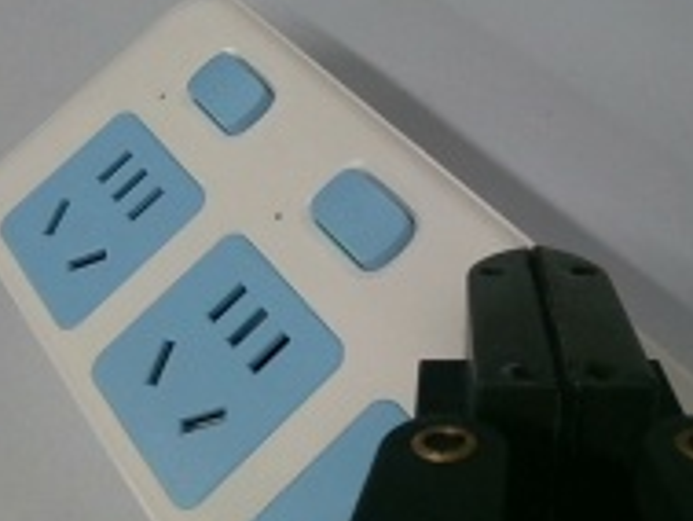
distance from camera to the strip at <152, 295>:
14.1 centimeters
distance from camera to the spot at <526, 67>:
16.7 centimeters
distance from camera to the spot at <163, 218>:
14.7 centimeters
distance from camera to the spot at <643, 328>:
13.6 centimeters
